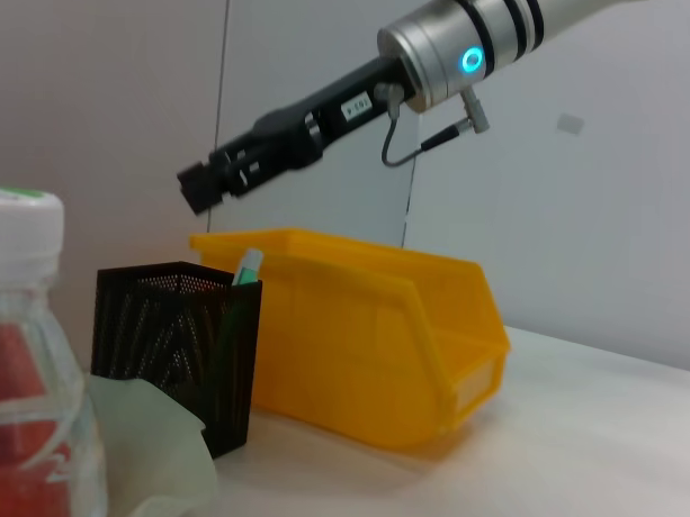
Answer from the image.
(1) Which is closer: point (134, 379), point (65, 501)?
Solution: Going with point (65, 501).
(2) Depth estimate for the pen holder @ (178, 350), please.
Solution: Roughly 0.385 metres.
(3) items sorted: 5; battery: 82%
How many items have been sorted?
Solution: 5 items have been sorted.
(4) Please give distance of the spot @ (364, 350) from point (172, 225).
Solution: Best guess: 0.227 metres.
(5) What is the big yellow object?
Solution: A plastic storage bin
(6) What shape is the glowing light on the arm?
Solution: A ring
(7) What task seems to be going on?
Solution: A robot arm seems to be working with the items on a white table.
